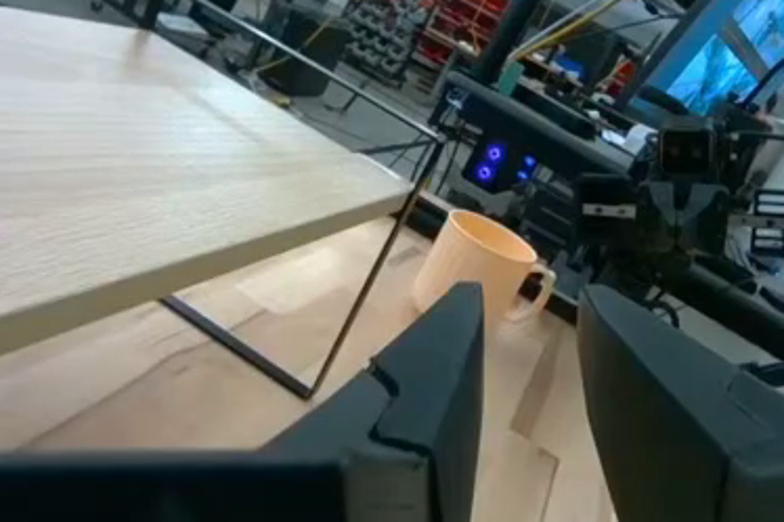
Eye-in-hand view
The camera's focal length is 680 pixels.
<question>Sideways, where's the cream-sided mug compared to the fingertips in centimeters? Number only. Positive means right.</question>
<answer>-1.8</answer>
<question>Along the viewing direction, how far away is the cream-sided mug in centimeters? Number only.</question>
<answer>51.1</answer>
